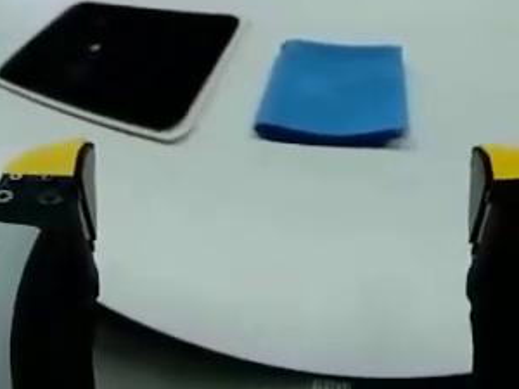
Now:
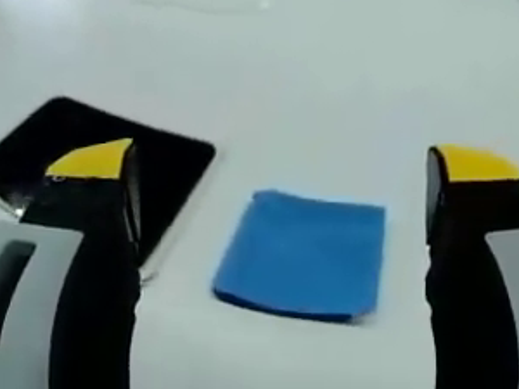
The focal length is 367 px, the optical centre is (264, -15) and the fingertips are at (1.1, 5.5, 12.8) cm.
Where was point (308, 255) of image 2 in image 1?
[340, 86]
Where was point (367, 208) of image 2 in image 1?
[386, 47]
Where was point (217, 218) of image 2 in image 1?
[248, 73]
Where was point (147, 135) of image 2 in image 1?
[173, 18]
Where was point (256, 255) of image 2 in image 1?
[292, 91]
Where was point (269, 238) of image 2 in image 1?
[302, 77]
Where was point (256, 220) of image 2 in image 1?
[287, 65]
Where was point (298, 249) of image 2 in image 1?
[329, 83]
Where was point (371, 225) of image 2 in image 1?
[390, 61]
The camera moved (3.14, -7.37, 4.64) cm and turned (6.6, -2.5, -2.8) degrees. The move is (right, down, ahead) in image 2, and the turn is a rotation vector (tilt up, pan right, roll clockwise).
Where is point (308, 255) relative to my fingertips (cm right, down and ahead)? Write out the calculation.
In image 1: (340, 86)
Lens distortion: too large to triangulate
Depth ≈ 19.1 cm
Right of the camera ≈ 2.9 cm
Down from the camera ≈ 17.7 cm
Offset = (right, down, depth) - fingertips = (2.9, 17.7, 19.1) - (1.1, 5.5, 12.8) = (1.8, 12.2, 6.3) cm
Between the fingers? no
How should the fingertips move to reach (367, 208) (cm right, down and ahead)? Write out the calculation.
In image 1: (386, 47)
Lens distortion: too large to triangulate
Depth ≈ 22.0 cm
Right of the camera ≈ 7.4 cm
Down from the camera ≈ 16.0 cm
Offset = (right, down, depth) - fingertips = (7.4, 16.0, 22.0) - (1.1, 5.5, 12.8) = (6.3, 10.5, 9.2) cm
Between the fingers? no
